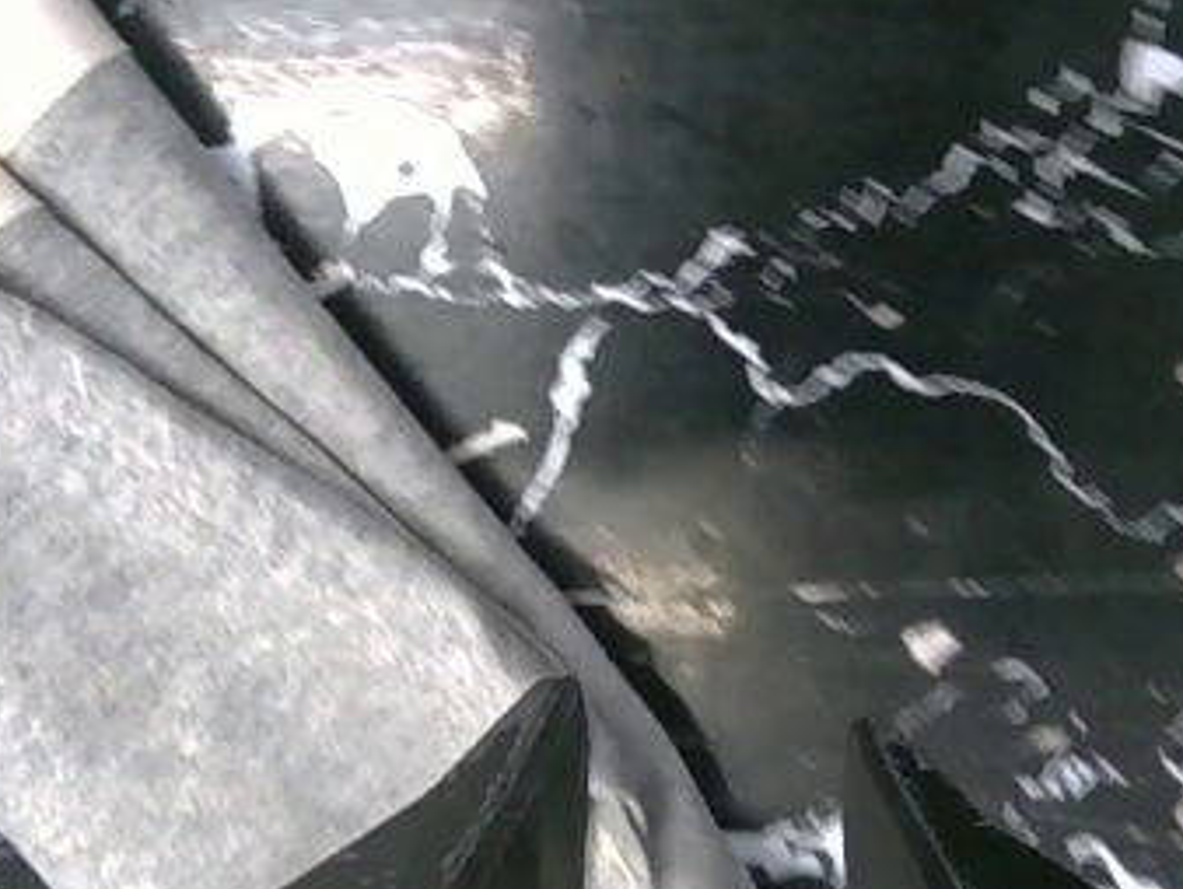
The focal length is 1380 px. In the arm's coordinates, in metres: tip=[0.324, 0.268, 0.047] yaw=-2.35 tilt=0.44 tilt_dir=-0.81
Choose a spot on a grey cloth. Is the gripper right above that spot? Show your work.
Grey cloth: pixel (92, 505)
Going straight down, the gripper lands at: (700, 597)
Offset right in the picture ≈ -0.072 m
Offset up in the picture ≈ 0.019 m
Picture right, in the arm's axes = (cos(yaw), sin(yaw)) = (cos(-2.35), sin(-2.35)) = (-0.703, -0.711)
Picture up, in the arm's axes = (-sin(yaw), cos(yaw)) = (0.711, -0.703)
Move = offset right × picture right + offset up × picture up = -0.072 × (-0.703, -0.711) + 0.019 × (0.711, -0.703) = (0.064, 0.038) m
Goal = tip + move = (0.324, 0.268) + (0.064, 0.038) = (0.388, 0.306) m
Distance to move = √(0.064² + 0.038²) = 0.074 m
Lined up (within 0.02 m)? 0.074 ≥ 0.02, so no
